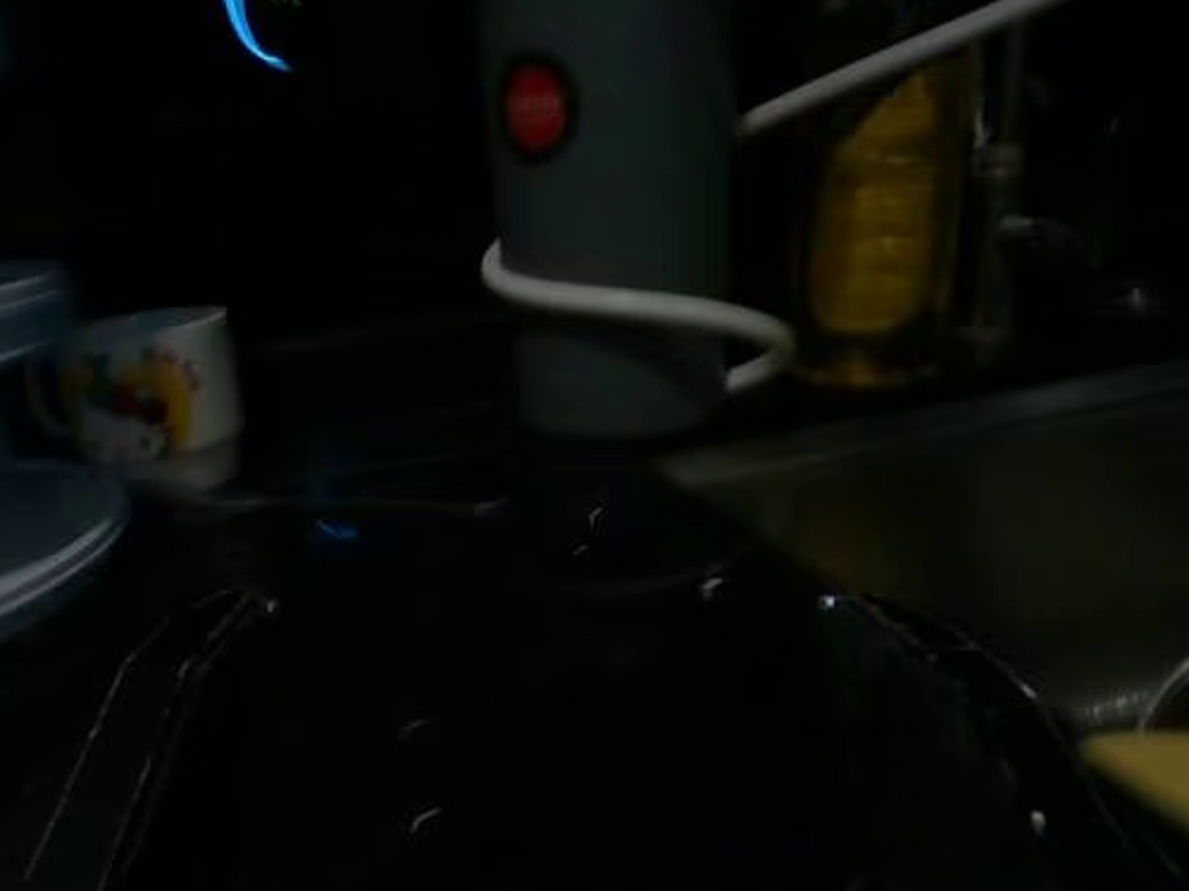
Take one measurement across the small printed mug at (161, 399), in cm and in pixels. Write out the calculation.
Actual size ≈ 10.1 cm
Opposite edges: (29, 399), (239, 399)
Size in pixels = 239 - 29 = 210 px
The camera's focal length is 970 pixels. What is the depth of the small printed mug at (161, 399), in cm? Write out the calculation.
Distance = focal length × actual size / size in pixels = 970 × 10.1 / 210 = 46.7 cm
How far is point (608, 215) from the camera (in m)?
0.423
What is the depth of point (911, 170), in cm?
48.3
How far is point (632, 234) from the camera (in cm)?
42.5
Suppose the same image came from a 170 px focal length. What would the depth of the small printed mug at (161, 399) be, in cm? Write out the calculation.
Distance = focal length × actual size / size in pixels = 170 × 10.1 / 210 = 8.2 cm
